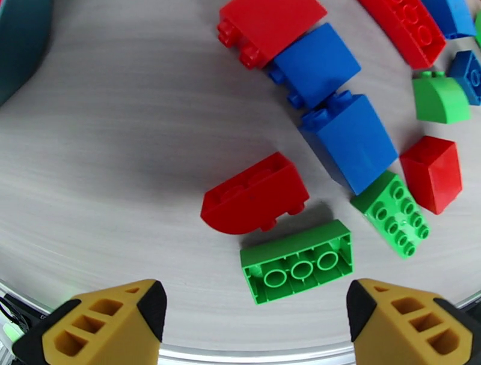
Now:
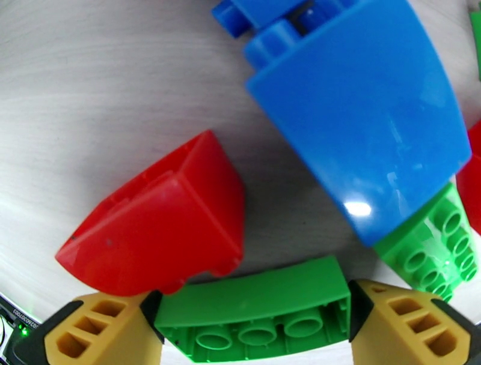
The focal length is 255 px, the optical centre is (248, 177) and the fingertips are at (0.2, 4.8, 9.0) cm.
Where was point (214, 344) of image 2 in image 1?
[274, 282]
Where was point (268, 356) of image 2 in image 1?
[307, 288]
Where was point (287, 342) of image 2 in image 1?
[317, 276]
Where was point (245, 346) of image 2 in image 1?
[292, 281]
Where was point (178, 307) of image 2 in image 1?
[258, 251]
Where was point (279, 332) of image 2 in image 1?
[314, 266]
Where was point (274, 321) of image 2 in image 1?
[312, 254]
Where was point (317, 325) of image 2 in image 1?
[335, 259]
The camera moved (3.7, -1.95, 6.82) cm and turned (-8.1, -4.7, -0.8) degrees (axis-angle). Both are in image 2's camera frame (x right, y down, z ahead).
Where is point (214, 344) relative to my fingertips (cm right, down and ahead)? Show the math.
Match in image 1: (274, 282)
Lens distortion: too large to triangulate
Depth ≈ 7.5 cm
Right of the camera ≈ -1.2 cm
Down from the camera ≈ 6.1 cm
From the fingertips = (right, down, depth) - fingertips = (-1.2, 6.1, 7.5) - (0.2, 4.8, 9.0) = (-1.4, 1.3, -1.5) cm
Between the fingers? yes
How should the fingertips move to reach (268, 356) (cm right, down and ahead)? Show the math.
Match in image 1: (307, 288)
Lens distortion: too large to triangulate
Depth ≈ 7.6 cm
Right of the camera ≈ 0.8 cm
Down from the camera ≈ 6.7 cm
From the fingertips = (right, down, depth) - fingertips = (0.8, 6.7, 7.6) - (0.2, 4.8, 9.0) = (0.6, 1.9, -1.4) cm
Between the fingers? yes
